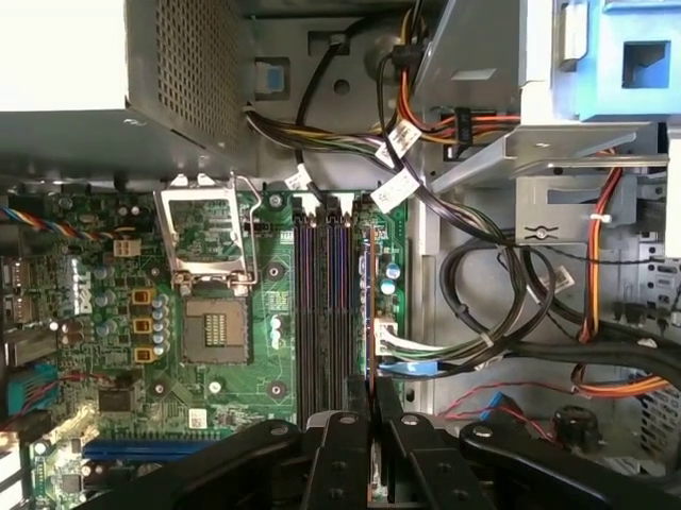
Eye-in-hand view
Prompt: How far back from the lens is the spot at (x=360, y=189) in m? Digits only.
Response: 0.257

Prompt: How far back from the lens is the spot at (x=202, y=278) in m? Digits only.
Response: 0.256

Prompt: How far back from the lens is the spot at (x=234, y=493) in m? Digits only.
Response: 0.092

Prompt: How far back from the lens is the spot at (x=662, y=98) in m? Digits only.
Response: 0.097

Prompt: How far back from the lens is the spot at (x=531, y=92) in m? Digits only.
Response: 0.107

Prompt: How far back from the lens is the spot at (x=45, y=100) in m? Digits only.
Response: 0.115

